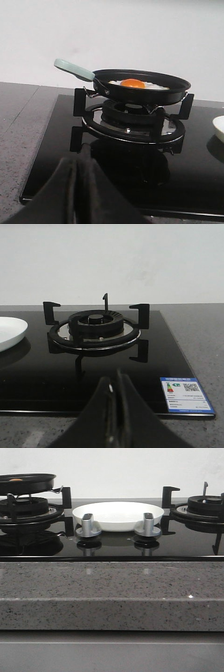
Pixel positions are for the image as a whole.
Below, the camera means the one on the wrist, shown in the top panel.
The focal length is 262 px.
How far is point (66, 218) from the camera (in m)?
0.071
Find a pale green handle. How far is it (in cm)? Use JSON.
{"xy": [73, 69], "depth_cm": 35.7}
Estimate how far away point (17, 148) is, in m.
0.361
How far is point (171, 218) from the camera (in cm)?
25.1
